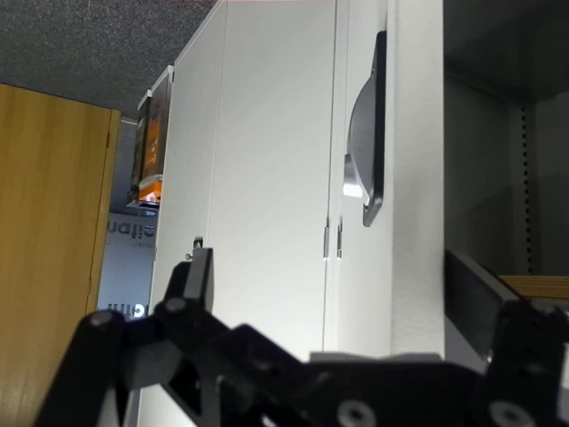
Order the surface at (459, 19) and the surface at (169, 36) by distance to the camera: which is closest?
a. the surface at (459, 19)
b. the surface at (169, 36)
a.
I need to know which is nearer the camera, the surface at (64, 201) or the surface at (194, 209).
a. the surface at (64, 201)
b. the surface at (194, 209)
b.
Estimate how far from the lens the surface at (149, 108) is.
a. 2.4 meters
b. 3.8 meters
a.
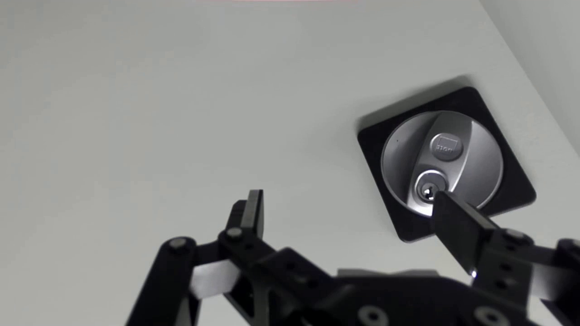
Order the surface at (570, 39) and the surface at (505, 255) by distance to the camera: which is closest?
a. the surface at (570, 39)
b. the surface at (505, 255)
b.
I need to know which is nearer the camera, the surface at (221, 266) or the surface at (388, 190).
a. the surface at (221, 266)
b. the surface at (388, 190)
a.
Estimate how far from the lens the surface at (93, 246) is.
a. 0.3 meters
b. 0.2 meters
a.
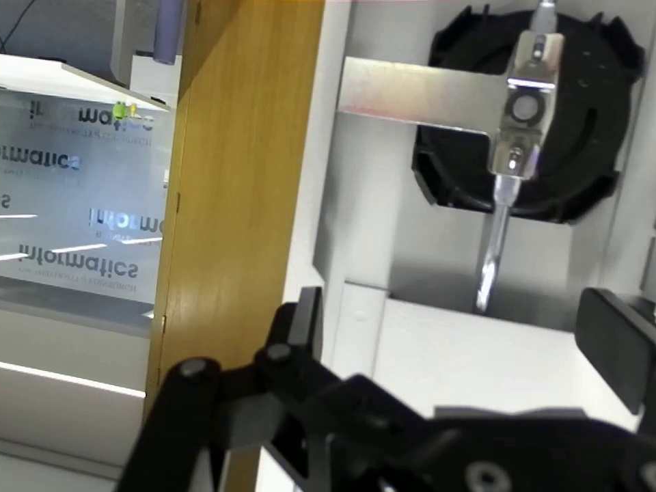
I need to know which is nearer the camera, the wooden panel seen at (243, 171) or the surface at (31, 274).
a. the surface at (31, 274)
b. the wooden panel seen at (243, 171)
b.
Estimate how far from the lens the surface at (115, 145) is.
a. 8.8 meters
b. 15.8 meters
c. 4.9 meters
d. 2.7 meters
d.
